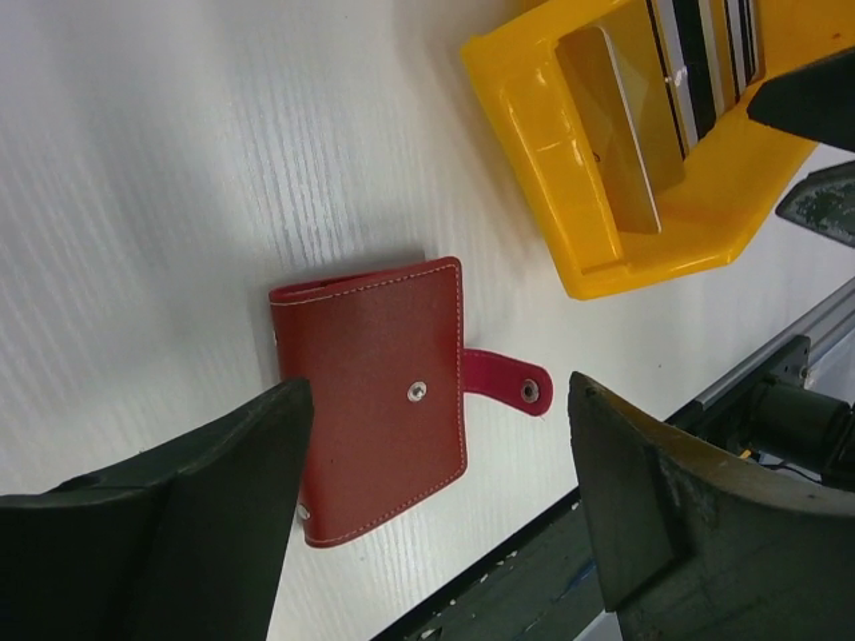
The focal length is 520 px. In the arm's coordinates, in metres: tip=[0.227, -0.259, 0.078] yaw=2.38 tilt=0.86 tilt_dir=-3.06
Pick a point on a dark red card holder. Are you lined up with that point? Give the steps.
Dark red card holder: at (376, 339)
Spot straight below the gripper: (355, 346)
Gap right in the picture ~ 0.009 m
Gap up in the picture ~ 0.001 m
Picture right, in the arm's axes = (cos(yaw), sin(yaw)) = (cos(2.38), sin(2.38)) = (-0.724, 0.690)
Picture up, in the arm's axes = (-sin(yaw), cos(yaw)) = (-0.690, -0.724)
Move = gap right * picture right + gap up * picture up = 0.009 * (-0.724, 0.690) + 0.001 * (-0.690, -0.724) = (-0.007, 0.005) m
Target = tip + move = (0.227, -0.259) + (-0.007, 0.005) = (0.220, -0.254) m
Distance to move = sqrt((-0.007)**2 + 0.005**2) = 0.009 m
Lined up (within 0.02 m)? 0.009 < 0.02, so yes
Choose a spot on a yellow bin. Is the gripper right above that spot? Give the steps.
Yellow bin: at (639, 203)
Spot straight below the gripper: (355, 346)
Gap right in the picture ~ 0.109 m
Gap up in the picture ~ 0.048 m
Picture right, in the arm's axes = (cos(yaw), sin(yaw)) = (cos(2.38), sin(2.38)) = (-0.724, 0.690)
Picture up, in the arm's axes = (-sin(yaw), cos(yaw)) = (-0.690, -0.724)
Move = gap right * picture right + gap up * picture up = 0.109 * (-0.724, 0.690) + 0.048 * (-0.690, -0.724) = (-0.112, 0.040) m
Target = tip + move = (0.227, -0.259) + (-0.112, 0.040) = (0.115, -0.219) m
Distance to move = sqrt((-0.112)**2 + 0.040**2) = 0.119 m
Lined up (within 0.02 m)? 0.119 >= 0.02, so no
